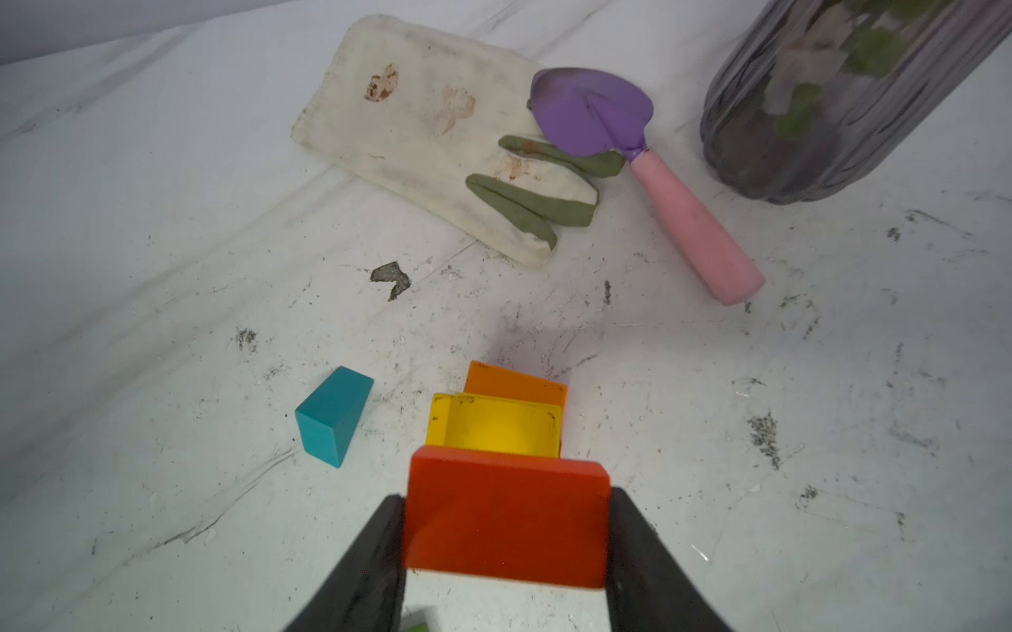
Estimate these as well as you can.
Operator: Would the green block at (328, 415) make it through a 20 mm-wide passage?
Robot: No.
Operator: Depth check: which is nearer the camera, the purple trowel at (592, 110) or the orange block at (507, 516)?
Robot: The orange block is in front.
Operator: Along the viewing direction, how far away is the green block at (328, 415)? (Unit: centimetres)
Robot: Estimated at 22.1 cm.
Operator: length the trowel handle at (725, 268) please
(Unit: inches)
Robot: Roughly 4.0 in.
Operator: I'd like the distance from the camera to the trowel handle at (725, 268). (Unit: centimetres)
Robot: 20.4 cm or so.
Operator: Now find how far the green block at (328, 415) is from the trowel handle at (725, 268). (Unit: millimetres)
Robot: Around 251 mm, point to point.
